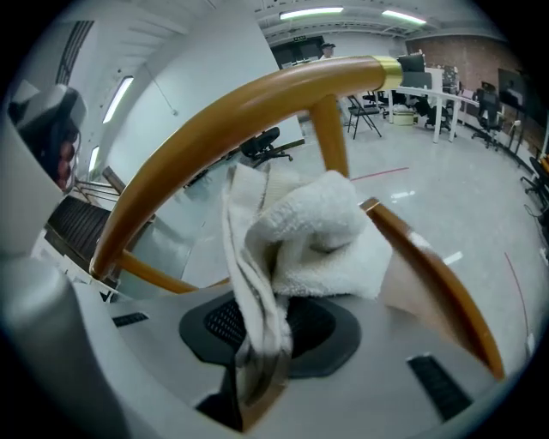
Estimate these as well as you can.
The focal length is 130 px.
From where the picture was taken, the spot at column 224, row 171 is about 201.6 centimeters away.
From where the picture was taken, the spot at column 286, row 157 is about 194.9 centimeters away.
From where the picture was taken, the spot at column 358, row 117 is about 136.8 centimeters away.
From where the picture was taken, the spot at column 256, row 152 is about 165.9 centimeters away.
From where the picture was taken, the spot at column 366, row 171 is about 109.9 centimeters away.
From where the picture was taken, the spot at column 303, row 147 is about 198.6 centimeters away.
